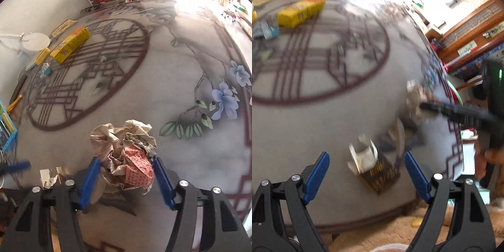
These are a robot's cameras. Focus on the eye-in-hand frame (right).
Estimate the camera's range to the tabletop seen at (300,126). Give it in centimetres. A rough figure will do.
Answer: ~14 centimetres
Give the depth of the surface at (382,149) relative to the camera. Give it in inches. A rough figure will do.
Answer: ~8 inches
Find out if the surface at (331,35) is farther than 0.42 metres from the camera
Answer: No
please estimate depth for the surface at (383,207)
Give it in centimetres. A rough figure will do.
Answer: ~17 centimetres
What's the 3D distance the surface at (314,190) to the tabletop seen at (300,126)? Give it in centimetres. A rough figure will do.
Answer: ~11 centimetres
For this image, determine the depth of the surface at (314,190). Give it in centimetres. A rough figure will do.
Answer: ~7 centimetres
